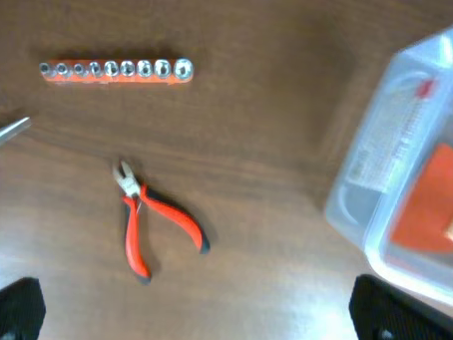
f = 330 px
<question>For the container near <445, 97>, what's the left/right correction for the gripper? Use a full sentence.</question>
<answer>I need to move sideways to line up with the container near <445, 97>, and the move is 14.4cm to the right.</answer>
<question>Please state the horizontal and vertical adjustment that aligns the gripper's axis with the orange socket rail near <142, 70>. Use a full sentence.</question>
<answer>To center the orange socket rail near <142, 70> on the tool axis, the gripper moves 4.6cm to the left and 3.6cm up.</answer>
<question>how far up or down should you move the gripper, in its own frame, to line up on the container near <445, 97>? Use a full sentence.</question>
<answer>The TCP, moving up or down in the end effector's frame to center on the container near <445, 97>, needs to go 3.3cm up.</answer>
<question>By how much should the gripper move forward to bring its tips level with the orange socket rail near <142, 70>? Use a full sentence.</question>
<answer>The forward offset of the orange socket rail near <142, 70> from the gripper's fingertips along the approach axis is 20.1cm.</answer>
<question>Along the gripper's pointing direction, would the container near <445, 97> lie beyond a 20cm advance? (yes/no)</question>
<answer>No</answer>
